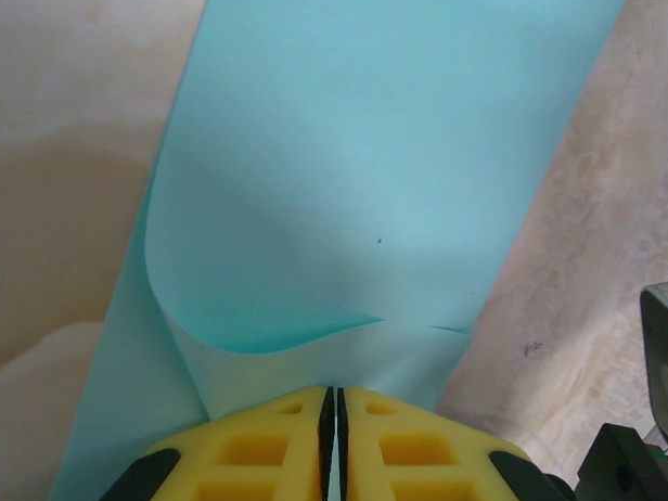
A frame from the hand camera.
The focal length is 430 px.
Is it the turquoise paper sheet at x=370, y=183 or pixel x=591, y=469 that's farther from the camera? I think pixel x=591, y=469.
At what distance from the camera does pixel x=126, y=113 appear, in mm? 52 millimetres, roughly.
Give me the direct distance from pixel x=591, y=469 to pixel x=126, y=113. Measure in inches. The distance is about 6 inches.
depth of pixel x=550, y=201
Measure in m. Its depth is about 0.13 metres.
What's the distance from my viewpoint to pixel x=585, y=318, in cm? Maybe 19 centimetres.
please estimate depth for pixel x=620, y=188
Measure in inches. Looks like 7 inches.
